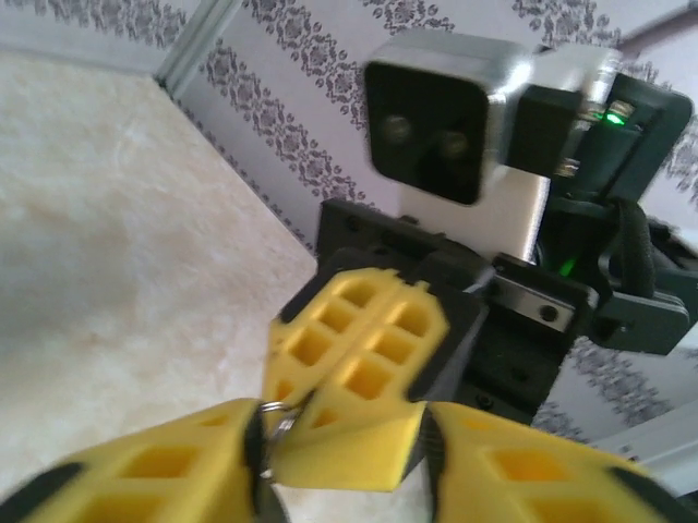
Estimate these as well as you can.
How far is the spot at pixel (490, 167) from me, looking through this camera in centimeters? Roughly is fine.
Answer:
I'd say 12 cm.
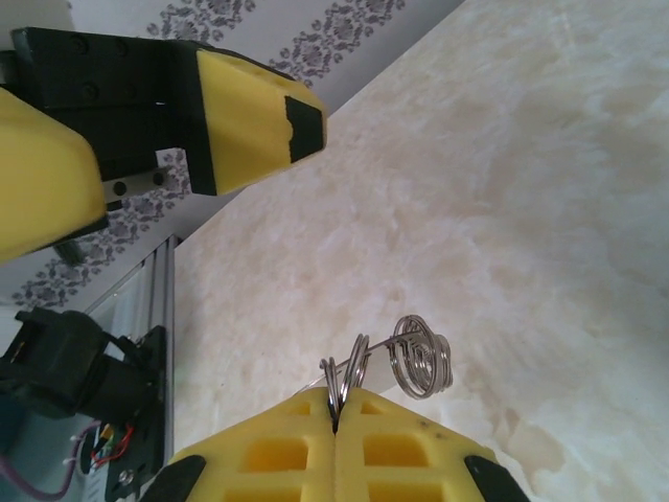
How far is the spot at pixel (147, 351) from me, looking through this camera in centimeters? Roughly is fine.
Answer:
I'd say 50 cm.
